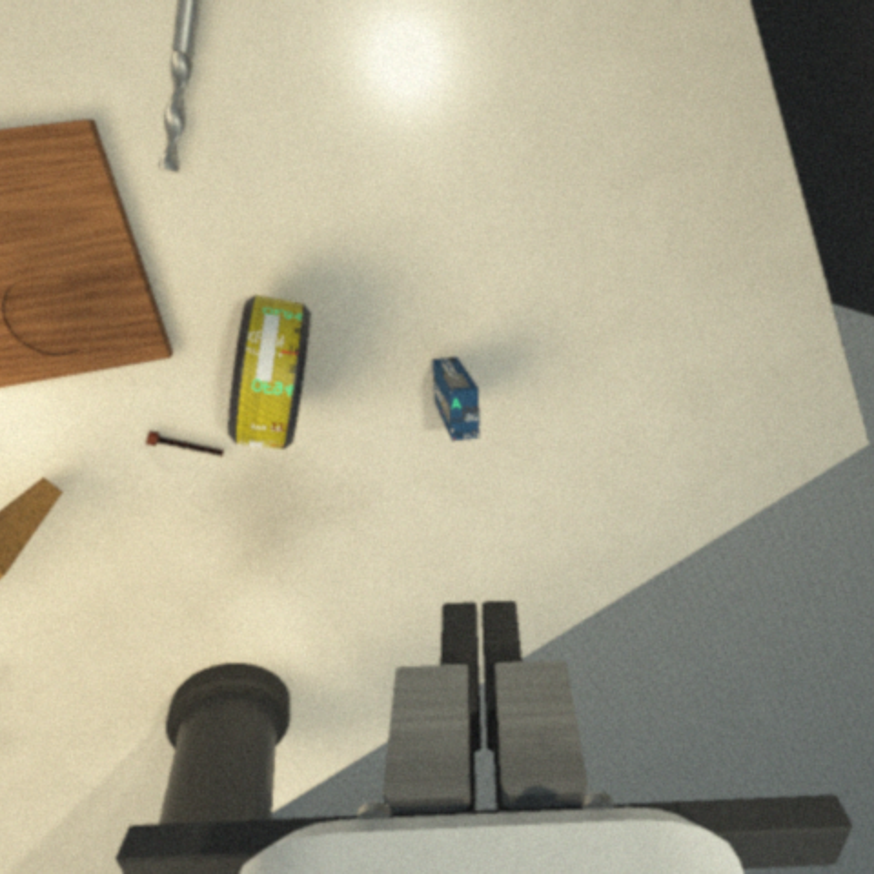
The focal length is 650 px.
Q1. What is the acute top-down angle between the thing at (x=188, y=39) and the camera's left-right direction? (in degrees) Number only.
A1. 75

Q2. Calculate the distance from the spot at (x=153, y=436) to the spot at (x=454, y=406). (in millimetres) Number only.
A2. 191

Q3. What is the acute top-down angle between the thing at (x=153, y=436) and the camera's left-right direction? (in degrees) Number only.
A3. 19

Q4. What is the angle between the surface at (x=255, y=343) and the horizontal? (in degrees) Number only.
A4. 39

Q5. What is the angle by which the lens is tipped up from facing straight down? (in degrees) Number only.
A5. 26

